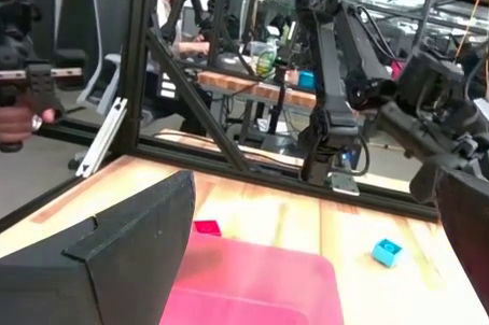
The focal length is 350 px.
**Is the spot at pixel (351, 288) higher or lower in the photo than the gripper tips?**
lower

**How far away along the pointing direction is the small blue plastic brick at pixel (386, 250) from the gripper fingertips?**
30.5 centimetres

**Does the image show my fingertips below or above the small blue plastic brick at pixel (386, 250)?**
above

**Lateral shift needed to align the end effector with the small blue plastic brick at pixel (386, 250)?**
right 12.4 centimetres

